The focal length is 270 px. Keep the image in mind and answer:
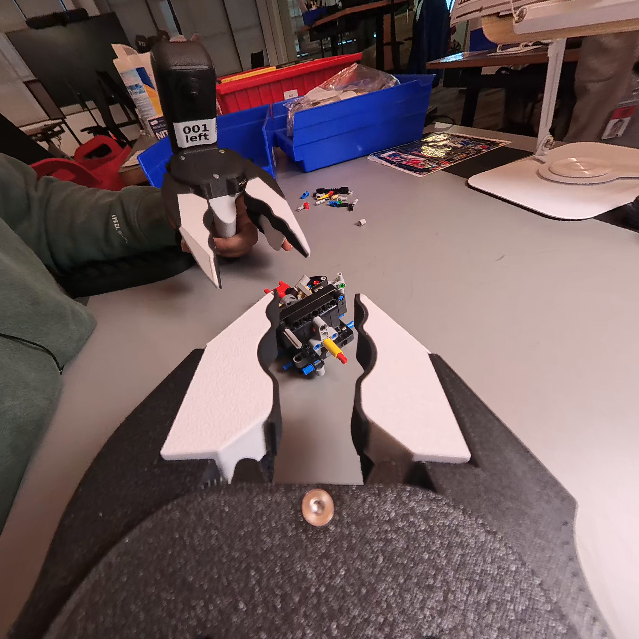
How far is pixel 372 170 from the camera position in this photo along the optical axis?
0.499 meters

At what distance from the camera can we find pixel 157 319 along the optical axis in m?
0.294

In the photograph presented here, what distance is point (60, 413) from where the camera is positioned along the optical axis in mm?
225

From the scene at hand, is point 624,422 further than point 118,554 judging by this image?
Yes

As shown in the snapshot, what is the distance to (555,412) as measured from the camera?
0.163m

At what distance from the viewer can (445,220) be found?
0.335 meters

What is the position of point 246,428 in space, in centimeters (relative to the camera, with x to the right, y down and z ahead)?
(-1.8, 2.7, 6.7)

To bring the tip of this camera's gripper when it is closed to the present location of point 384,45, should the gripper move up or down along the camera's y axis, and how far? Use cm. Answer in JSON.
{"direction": "up", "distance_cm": 267.7}

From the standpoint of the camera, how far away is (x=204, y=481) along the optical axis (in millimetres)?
58

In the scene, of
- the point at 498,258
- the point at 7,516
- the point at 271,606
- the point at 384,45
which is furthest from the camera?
the point at 384,45

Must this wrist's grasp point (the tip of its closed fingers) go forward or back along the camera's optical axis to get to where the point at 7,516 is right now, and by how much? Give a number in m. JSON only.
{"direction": "forward", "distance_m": 0.025}

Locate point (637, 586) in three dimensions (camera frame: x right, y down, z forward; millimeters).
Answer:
(132, 111, 112)

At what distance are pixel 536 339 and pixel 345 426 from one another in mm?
156

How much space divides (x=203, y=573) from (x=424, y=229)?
0.356 metres

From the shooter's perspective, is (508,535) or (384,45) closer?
(508,535)

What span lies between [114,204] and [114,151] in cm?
99.6

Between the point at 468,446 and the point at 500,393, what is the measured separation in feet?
0.464

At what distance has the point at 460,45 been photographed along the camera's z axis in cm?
401.1

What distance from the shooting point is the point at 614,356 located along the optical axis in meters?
0.181

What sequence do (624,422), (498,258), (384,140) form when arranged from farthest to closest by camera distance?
(384,140) > (498,258) > (624,422)

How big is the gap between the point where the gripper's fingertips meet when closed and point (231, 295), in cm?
17.9

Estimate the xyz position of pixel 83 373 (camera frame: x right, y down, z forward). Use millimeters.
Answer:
(-224, 52, 254)

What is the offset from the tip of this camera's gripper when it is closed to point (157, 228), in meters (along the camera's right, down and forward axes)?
(-0.207, -0.102, 0.189)

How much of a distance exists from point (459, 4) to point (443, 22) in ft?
11.950

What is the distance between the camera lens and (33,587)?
145 millimetres

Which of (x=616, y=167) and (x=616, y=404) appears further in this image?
(x=616, y=167)

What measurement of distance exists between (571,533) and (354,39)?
4.668m
